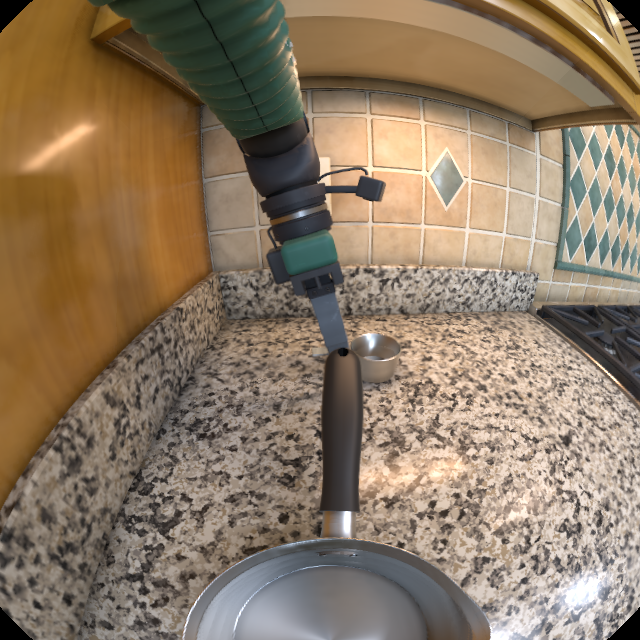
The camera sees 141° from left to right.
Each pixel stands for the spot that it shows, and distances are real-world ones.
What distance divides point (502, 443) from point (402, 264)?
35.8 centimetres

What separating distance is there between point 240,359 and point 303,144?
30.4cm

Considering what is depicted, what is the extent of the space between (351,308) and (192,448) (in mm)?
367

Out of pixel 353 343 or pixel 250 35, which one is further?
pixel 353 343

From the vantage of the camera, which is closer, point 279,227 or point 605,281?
point 279,227

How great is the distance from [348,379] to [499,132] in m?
0.576

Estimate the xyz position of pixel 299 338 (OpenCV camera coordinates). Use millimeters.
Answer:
(-34, 31, 433)

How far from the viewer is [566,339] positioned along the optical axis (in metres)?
0.370

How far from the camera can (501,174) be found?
15.14 inches

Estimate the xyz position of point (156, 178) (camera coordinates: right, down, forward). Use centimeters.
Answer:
(-21.9, -19.0, 26.3)

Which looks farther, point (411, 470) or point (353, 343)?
point (353, 343)

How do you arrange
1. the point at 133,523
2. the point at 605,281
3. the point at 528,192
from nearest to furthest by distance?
the point at 133,523, the point at 528,192, the point at 605,281

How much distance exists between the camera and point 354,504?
12.5 centimetres

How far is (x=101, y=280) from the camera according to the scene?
189 millimetres

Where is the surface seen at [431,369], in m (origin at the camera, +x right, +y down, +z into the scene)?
(0.158, 0.070, 0.340)

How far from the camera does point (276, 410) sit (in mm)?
284

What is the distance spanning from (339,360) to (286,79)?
8.25 inches

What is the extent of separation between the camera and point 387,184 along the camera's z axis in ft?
1.346

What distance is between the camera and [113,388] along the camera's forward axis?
0.588 feet

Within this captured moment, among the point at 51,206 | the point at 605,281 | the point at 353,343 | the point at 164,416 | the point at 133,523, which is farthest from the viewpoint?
the point at 605,281

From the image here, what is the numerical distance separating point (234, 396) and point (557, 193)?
0.798m

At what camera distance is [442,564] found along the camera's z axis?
0.116m

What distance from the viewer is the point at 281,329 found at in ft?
1.520
